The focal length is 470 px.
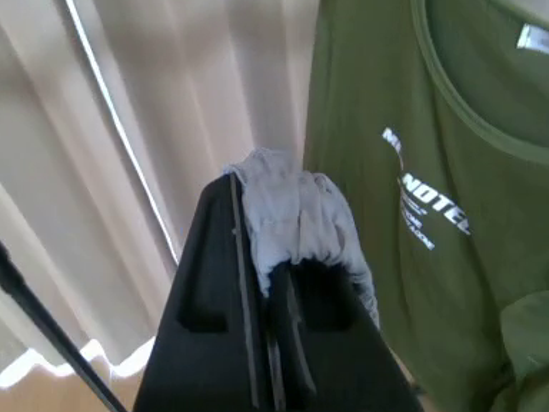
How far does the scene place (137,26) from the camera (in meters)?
0.486

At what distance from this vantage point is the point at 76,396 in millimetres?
1097

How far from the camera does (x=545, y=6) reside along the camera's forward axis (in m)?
0.563

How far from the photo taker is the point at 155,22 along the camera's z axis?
485 mm

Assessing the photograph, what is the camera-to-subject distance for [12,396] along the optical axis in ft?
3.607

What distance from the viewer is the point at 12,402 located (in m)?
1.092

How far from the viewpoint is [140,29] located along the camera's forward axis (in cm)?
48.8

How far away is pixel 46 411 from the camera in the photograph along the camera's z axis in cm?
107.6
